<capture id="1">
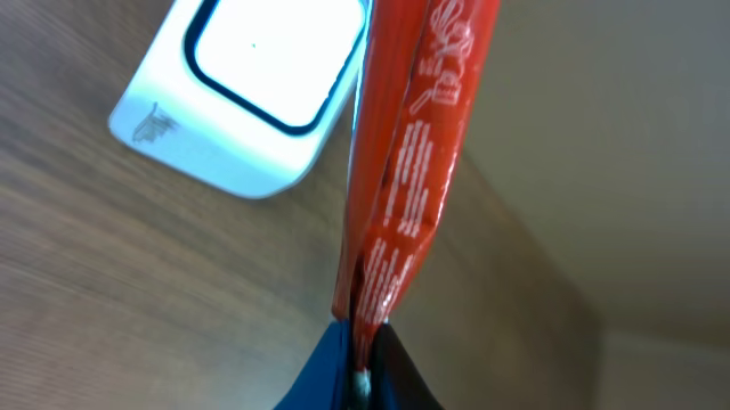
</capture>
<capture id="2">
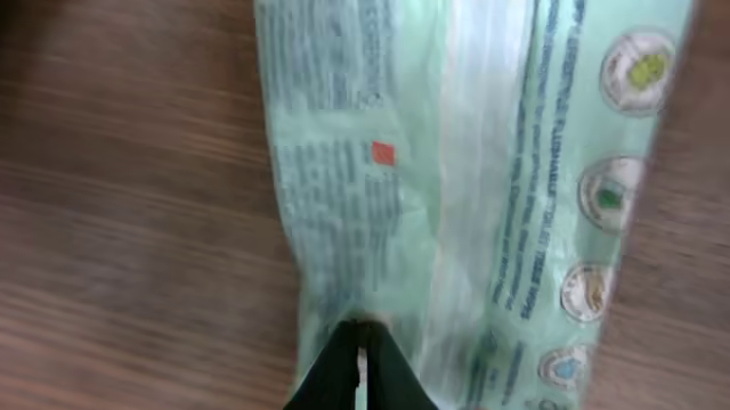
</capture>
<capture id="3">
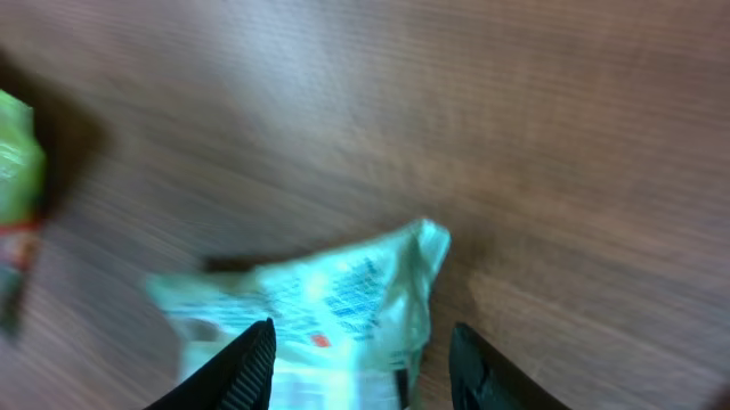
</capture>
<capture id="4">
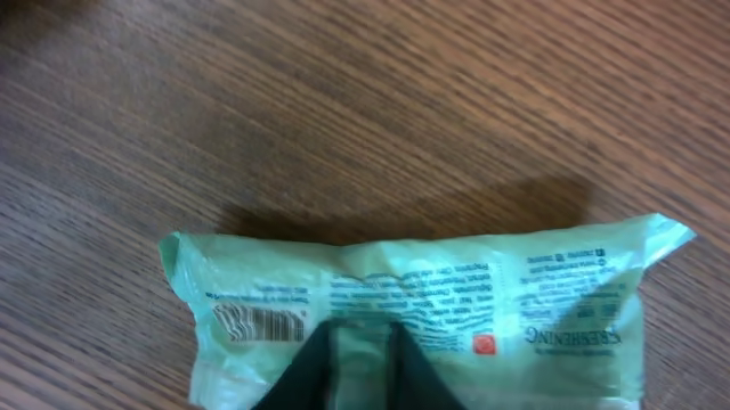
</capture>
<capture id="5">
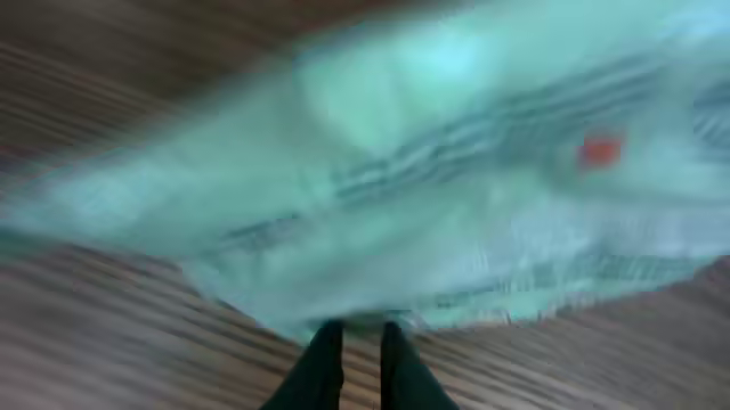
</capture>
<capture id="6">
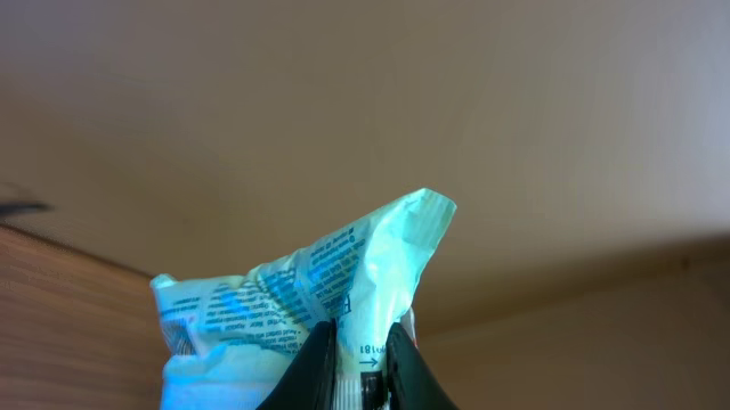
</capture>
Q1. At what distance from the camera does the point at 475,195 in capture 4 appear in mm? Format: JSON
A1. {"result_mm": 108}

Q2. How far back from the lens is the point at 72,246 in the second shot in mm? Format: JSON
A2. {"result_mm": 121}

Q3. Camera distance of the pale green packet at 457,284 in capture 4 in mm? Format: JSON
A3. {"result_mm": 87}

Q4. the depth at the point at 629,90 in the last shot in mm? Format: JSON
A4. {"result_mm": 241}

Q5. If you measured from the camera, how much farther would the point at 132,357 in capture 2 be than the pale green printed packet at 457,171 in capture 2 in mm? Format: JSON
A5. {"result_mm": 43}

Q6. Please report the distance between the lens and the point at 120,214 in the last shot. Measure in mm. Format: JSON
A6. {"result_mm": 285}

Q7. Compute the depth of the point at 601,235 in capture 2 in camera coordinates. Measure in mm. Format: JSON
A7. {"result_mm": 87}

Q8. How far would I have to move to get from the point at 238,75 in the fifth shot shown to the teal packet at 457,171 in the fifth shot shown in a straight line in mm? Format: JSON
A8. {"result_mm": 61}

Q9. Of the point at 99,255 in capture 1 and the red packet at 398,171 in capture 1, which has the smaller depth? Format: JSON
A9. {"result": "red packet at 398,171 in capture 1"}

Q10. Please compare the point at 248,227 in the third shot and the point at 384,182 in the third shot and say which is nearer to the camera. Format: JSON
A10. {"result": "point at 384,182 in the third shot"}

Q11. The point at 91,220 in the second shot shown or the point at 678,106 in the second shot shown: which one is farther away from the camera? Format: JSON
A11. {"result": "point at 91,220 in the second shot shown"}

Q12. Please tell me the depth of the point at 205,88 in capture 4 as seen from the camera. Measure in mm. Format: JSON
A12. {"result_mm": 108}

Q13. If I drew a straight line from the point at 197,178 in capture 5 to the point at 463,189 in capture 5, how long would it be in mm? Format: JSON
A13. {"result_mm": 72}

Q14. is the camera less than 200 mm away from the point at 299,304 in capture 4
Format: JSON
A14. {"result": true}

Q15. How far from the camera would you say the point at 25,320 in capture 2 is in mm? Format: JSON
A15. {"result_mm": 132}

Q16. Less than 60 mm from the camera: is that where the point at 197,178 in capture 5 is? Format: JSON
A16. {"result": false}

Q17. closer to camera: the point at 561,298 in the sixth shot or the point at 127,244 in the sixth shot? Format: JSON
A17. {"result": "point at 127,244 in the sixth shot"}

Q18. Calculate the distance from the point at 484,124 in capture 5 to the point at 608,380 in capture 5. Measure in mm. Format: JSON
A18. {"result_mm": 82}

